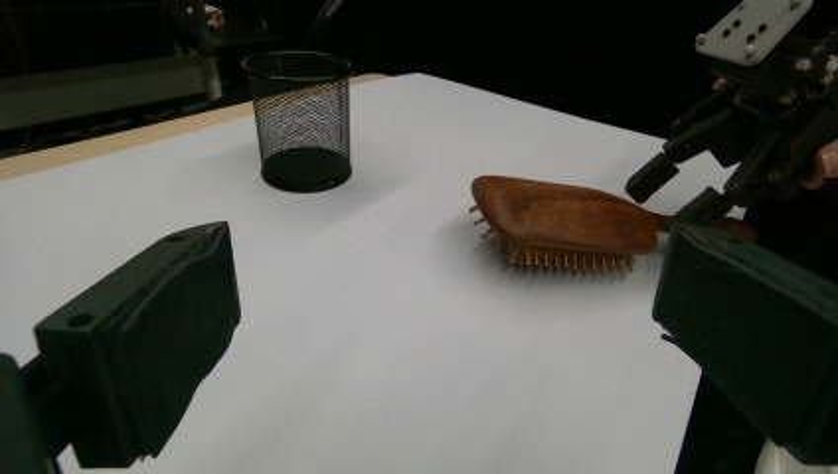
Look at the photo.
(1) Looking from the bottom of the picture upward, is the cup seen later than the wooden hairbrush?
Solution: Yes.
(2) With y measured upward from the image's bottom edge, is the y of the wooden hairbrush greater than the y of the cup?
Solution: No.
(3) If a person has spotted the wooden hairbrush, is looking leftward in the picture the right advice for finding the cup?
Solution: Yes.
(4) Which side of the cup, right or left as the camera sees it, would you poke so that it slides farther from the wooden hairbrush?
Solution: Right.
